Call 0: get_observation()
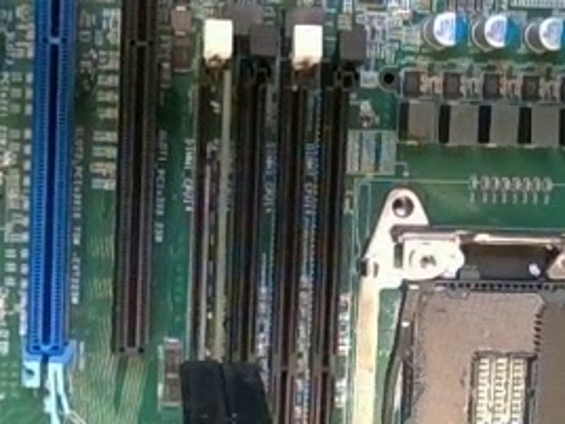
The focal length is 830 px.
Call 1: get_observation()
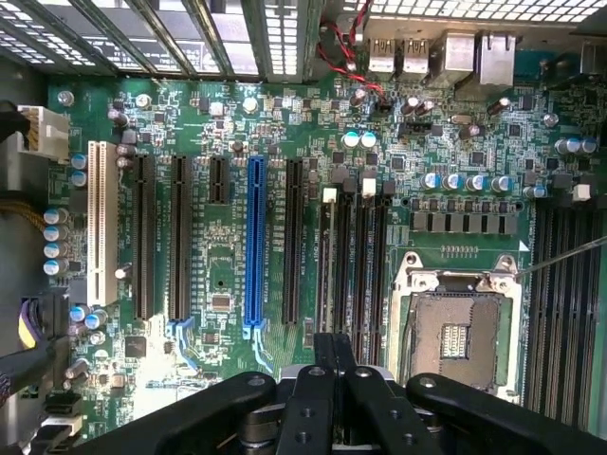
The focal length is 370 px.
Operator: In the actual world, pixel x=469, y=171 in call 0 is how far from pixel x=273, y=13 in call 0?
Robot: Pixel x=469, y=171 in call 0 and pixel x=273, y=13 in call 0 sit about 6.4 cm from each other.
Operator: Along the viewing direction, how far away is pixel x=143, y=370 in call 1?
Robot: The camera's distance to pixel x=143, y=370 in call 1 comes out to 21.1 cm.
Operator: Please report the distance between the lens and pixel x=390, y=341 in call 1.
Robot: The camera's distance to pixel x=390, y=341 in call 1 comes out to 21.3 cm.
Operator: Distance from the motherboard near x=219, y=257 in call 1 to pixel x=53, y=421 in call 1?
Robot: The motherboard near x=219, y=257 in call 1 lies at a distance from pixel x=53, y=421 in call 1 of about 12.8 cm.
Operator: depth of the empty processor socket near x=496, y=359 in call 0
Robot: Relative to the camera, the empty processor socket near x=496, y=359 in call 0 sits at a depth of 22.6 cm.
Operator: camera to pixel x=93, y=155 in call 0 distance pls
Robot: The distance between the lens and pixel x=93, y=155 in call 0 is 20.2 cm.
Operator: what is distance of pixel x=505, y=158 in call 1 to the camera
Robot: The camera's distance to pixel x=505, y=158 in call 1 comes out to 21.2 cm.
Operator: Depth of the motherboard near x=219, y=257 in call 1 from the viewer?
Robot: The motherboard near x=219, y=257 in call 1 has a depth from the camera of 21.0 cm.
